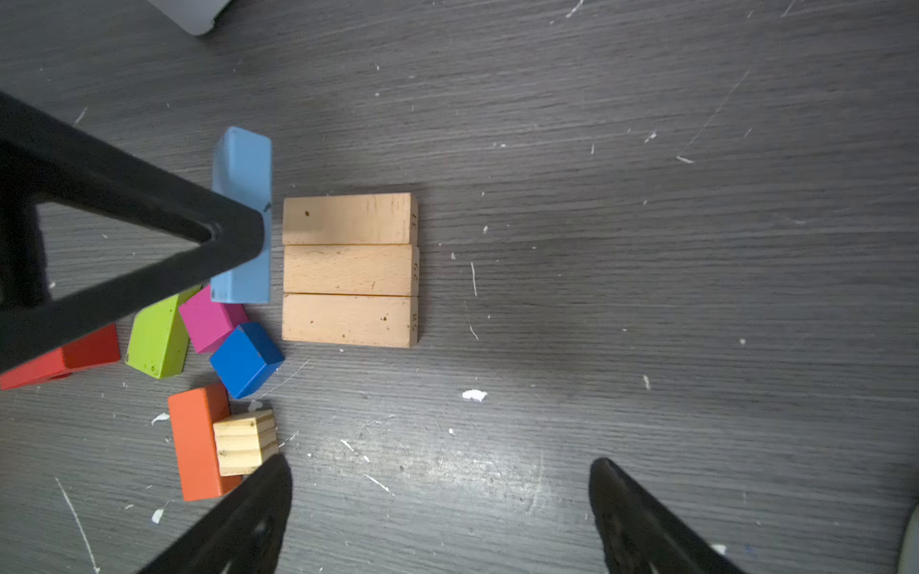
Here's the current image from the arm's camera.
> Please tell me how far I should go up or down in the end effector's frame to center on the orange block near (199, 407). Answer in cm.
5.7 down
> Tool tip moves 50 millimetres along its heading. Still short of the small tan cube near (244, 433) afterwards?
Yes
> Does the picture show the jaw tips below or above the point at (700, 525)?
Above
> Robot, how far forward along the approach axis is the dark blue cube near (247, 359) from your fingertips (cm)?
8.6
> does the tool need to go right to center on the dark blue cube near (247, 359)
No
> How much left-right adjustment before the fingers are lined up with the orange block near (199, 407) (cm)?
14.2 left
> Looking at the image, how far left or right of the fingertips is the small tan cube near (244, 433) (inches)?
4.4 left
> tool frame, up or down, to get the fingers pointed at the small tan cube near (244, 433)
down
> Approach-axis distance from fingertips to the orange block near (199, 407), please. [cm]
8.0
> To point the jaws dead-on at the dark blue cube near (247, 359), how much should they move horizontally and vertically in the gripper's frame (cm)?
10.9 left and 2.9 down
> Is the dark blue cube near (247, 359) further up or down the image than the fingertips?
Up
